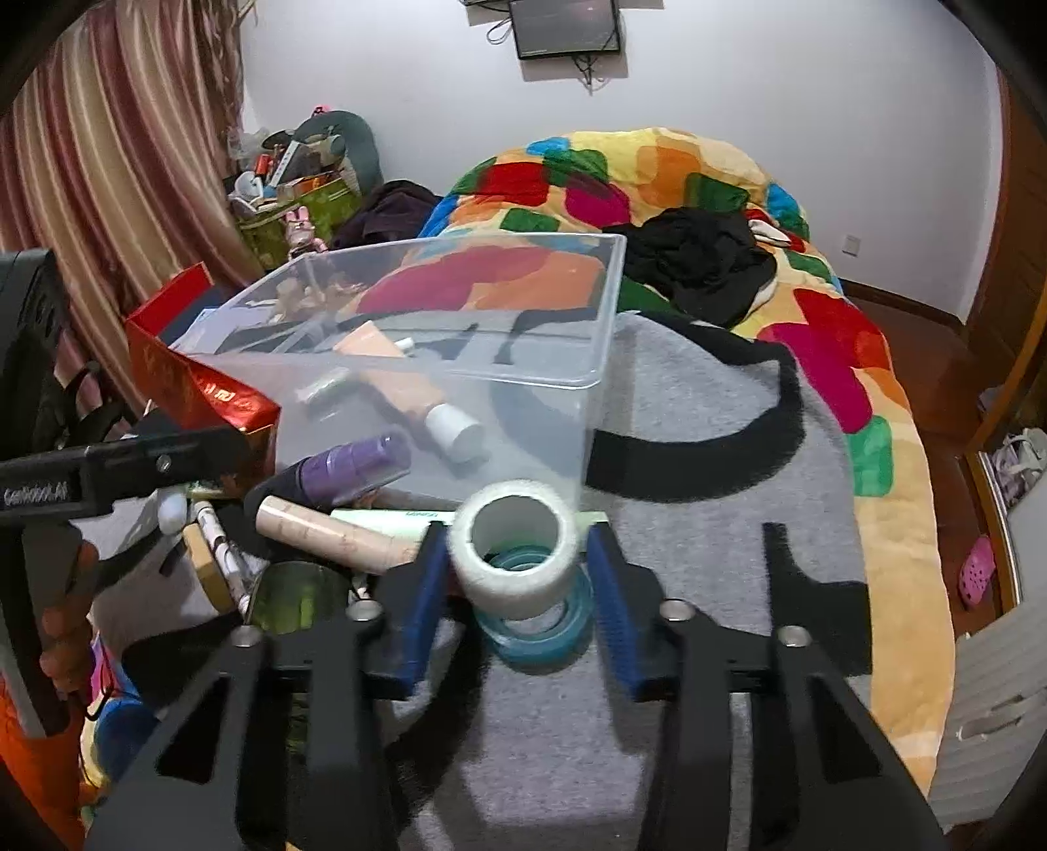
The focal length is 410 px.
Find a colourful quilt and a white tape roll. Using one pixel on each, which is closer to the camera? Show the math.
Colourful quilt: pixel (576, 181), depth ≈ 70.2 cm
White tape roll: pixel (503, 515), depth ≈ 12.3 cm
Depths: 12.3 < 70.2
Closer: white tape roll
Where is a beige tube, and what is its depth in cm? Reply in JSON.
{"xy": [358, 548], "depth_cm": 12.7}
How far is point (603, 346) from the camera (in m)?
0.121
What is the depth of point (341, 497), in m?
0.146
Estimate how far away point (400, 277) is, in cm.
27.9
